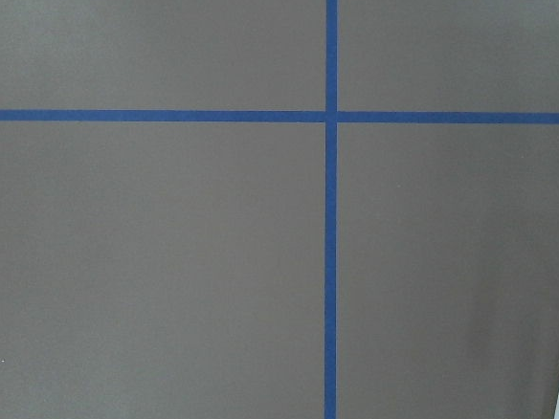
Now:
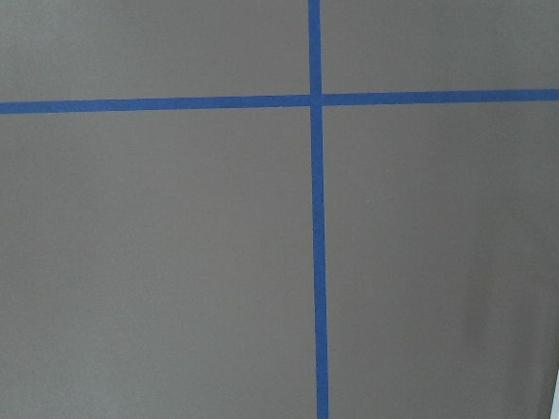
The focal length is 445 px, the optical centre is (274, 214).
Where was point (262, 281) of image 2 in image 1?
[275, 289]
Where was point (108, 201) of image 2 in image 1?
[128, 207]
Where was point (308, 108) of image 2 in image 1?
[323, 124]
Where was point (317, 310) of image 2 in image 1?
[327, 319]
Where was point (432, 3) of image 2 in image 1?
[444, 28]
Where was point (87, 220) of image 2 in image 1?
[107, 225]
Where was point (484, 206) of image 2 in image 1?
[491, 222]
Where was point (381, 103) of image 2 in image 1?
[393, 121]
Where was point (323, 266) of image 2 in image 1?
[333, 276]
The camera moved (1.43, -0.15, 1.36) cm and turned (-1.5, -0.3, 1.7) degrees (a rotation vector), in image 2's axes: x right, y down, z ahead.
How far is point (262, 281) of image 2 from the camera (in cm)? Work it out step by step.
Same point in image 1: (275, 289)
Lens distortion: small
Without the rotation = (275, 289) rotated by (1.5, 0.3, -1.7) degrees = (279, 277)
Parallax in x = 279 - 262 = 17 px
Pixels from centre = 279 - 274 = 5 px
Depth = (focal length · move right - pixels from centre · move ahead) / parallax = (445 · 1.43 - 5 · 1.36) / 17 = (636.35 - 6.8) / 17 = 629.55 / 17 = 37.0 cm
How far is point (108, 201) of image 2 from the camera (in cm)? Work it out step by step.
Same point in image 1: (128, 207)
Lens distortion: small
Without the rotation = (128, 207) rotated by (1.5, 0.3, -1.7) degrees = (130, 200)
Parallax in x = 130 - 108 = 22 px
Pixels from centre = 130 - 274 = -144 px
Depth = (focal length · move right - pixels from centre · move ahead) / parallax = (445 · 1.43 - (-144) · 1.36) / 22 = (636.35 - (-195.84)) / 22 = 832.19 / 22 = 37.8 cm
